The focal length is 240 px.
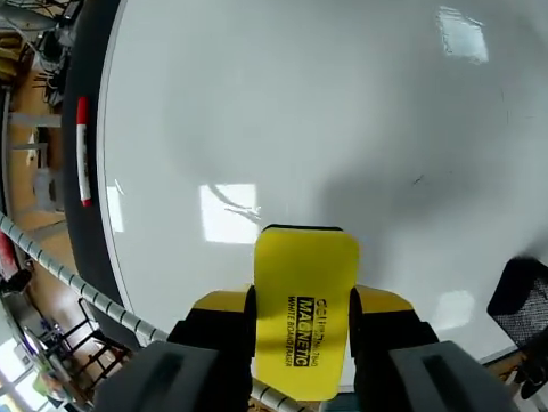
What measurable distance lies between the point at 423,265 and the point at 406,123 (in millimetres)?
126

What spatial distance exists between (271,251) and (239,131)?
4.82 inches

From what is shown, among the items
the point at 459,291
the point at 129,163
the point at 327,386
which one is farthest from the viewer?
the point at 129,163

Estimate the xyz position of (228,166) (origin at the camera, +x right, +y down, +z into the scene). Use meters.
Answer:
(-0.039, -0.033, 0.199)

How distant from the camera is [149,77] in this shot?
0.654ft

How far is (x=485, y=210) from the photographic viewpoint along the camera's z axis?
159 mm

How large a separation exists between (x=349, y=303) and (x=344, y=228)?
3.82 inches

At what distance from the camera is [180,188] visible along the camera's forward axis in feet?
0.700

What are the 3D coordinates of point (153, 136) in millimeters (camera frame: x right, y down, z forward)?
(-122, -65, 210)

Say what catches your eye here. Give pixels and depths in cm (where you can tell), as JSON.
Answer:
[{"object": "eraser", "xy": [304, 300], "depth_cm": 10.1}, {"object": "marker", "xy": [82, 151]}, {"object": "whiteboard", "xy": [332, 78], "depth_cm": 16.7}]

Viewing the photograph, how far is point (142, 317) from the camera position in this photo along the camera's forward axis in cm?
26.9

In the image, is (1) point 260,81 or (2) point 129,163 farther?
(2) point 129,163

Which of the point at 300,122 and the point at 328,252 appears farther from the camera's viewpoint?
the point at 300,122

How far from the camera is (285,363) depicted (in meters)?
0.103

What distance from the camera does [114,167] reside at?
229 mm

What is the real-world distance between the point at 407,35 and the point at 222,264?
0.877 feet

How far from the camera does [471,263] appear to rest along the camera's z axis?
17.1cm

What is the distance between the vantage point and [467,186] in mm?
160
